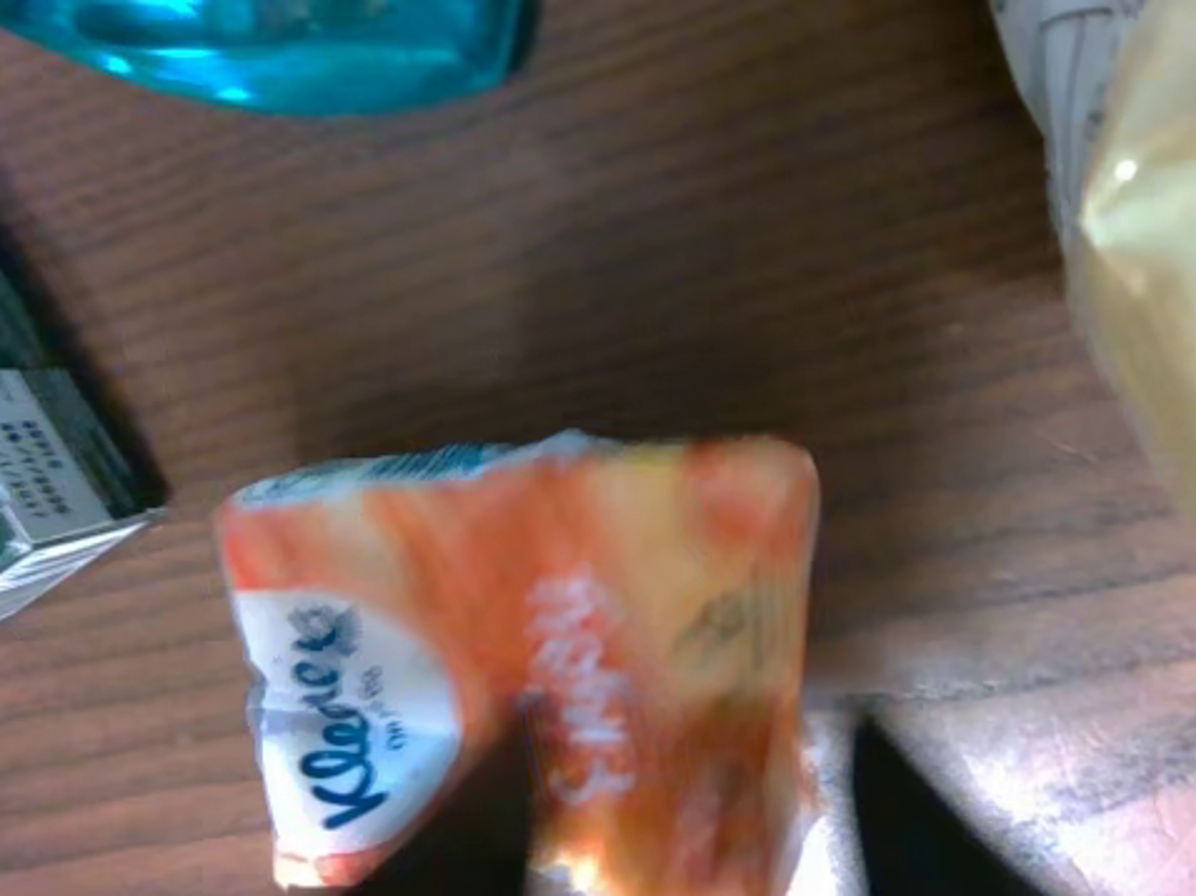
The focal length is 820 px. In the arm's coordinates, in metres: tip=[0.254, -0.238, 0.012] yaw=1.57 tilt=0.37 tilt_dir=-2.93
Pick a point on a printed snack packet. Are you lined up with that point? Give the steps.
Printed snack packet: at (569, 576)
Spot straight below the gripper: (681, 739)
Gap right in the image: about -0.011 m
Gap up in the image: about 0.022 m
Image right, in the arm's axes = (cos(yaw), sin(yaw)) = (cos(1.57), sin(1.57)) = (0.001, 1.000)
Image up, in the arm's axes = (-sin(yaw), cos(yaw)) = (-1.000, 0.001)
Move = gap right * image right + gap up * image up = -0.011 * (0.001, 1.000) + 0.022 * (-1.000, 0.001) = (-0.022, -0.011) m
Goal = tip + move = (0.254, -0.238) + (-0.022, -0.011) = (0.232, -0.249) m
Distance to move = sqrt((-0.022)^2 + (-0.011)^2) = 0.025 m
Lined up (within 0.02 m)? 0.025 >= 0.02, so no
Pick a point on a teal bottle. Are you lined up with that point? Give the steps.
Teal bottle: at (236, 71)
Spot straight below the gripper: (681, 739)
Gap right in the image: about -0.060 m
Gap up in the image: about 0.082 m
Image right, in the arm's axes = (cos(yaw), sin(yaw)) = (cos(1.57), sin(1.57)) = (0.001, 1.000)
Image up, in the arm's axes = (-sin(yaw), cos(yaw)) = (-1.000, 0.001)
Move = gap right * image right + gap up * image up = -0.060 * (0.001, 1.000) + 0.082 * (-1.000, 0.001) = (-0.082, -0.060) m
Goal = tip + move = (0.254, -0.238) + (-0.082, -0.060) = (0.172, -0.298) m
Distance to move = sqrt((-0.082)^2 + (-0.060)^2) = 0.102 m
Lined up (within 0.02 m)? 0.102 >= 0.02, so no
